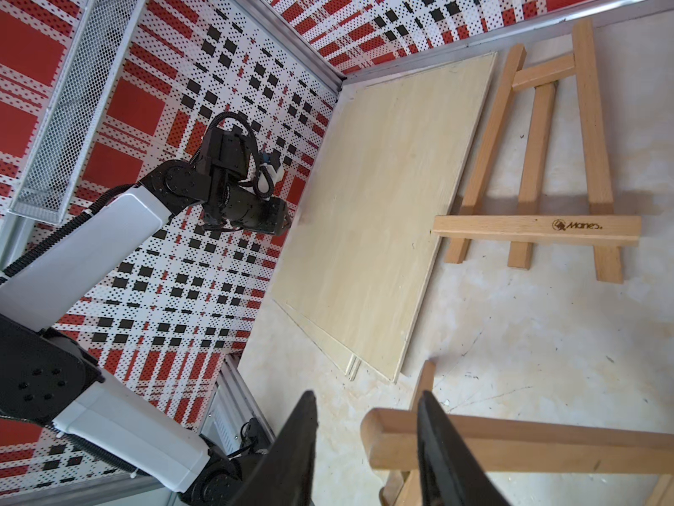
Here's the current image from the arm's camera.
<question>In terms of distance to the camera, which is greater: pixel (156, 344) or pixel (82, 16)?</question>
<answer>Pixel (156, 344)</answer>
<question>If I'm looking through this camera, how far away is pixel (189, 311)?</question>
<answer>70.4 cm</answer>
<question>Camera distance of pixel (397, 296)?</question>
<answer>40.6 cm</answer>
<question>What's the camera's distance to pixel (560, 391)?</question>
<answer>25.7 cm</answer>
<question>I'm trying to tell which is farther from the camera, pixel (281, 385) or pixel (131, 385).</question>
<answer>Pixel (131, 385)</answer>
